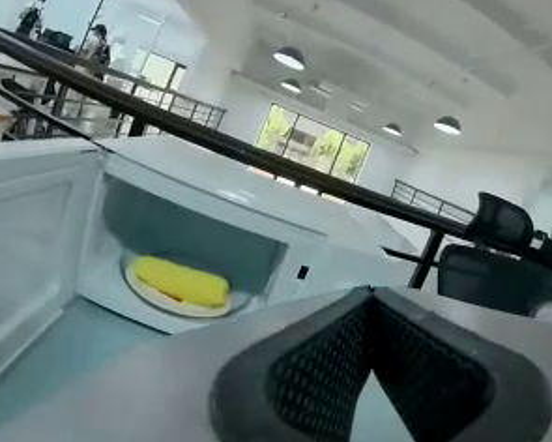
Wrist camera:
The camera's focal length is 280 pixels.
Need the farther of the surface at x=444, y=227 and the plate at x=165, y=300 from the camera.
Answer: the surface at x=444, y=227
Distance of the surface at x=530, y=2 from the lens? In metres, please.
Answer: Estimated at 1.756 metres.
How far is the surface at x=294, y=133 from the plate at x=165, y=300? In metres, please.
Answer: That's roughly 5.490 metres.
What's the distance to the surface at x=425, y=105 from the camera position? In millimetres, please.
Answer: Its depth is about 4932 millimetres.
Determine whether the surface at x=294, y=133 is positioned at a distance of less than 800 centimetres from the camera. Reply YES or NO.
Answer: YES
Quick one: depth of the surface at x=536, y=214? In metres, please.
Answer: I'd say 3.772 metres.
